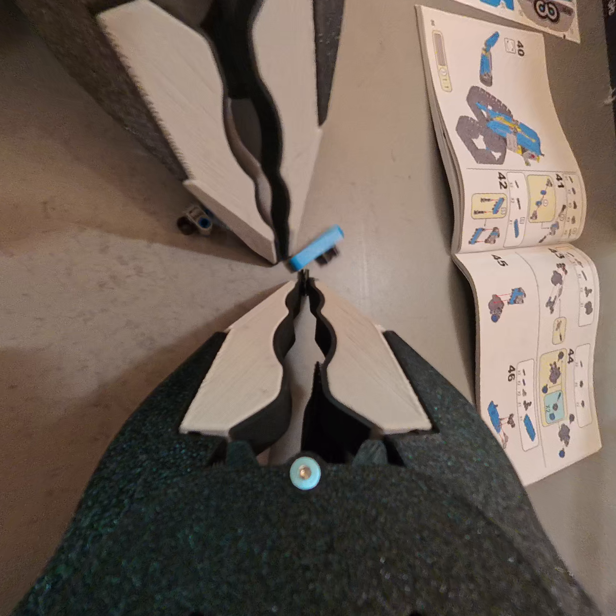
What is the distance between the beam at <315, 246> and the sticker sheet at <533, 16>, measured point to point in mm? ~301 mm
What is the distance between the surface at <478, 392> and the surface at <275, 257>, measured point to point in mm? ~172 mm
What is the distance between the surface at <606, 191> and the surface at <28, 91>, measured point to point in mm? ~434 mm
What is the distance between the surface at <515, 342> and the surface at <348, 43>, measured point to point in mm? ~240 mm
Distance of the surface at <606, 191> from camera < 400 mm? Yep.
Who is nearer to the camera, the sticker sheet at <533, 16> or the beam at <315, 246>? Pretty sure it's the beam.
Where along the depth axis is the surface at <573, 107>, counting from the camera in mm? I'd say 237 mm.
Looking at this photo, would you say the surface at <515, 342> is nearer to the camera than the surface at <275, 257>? Nope.
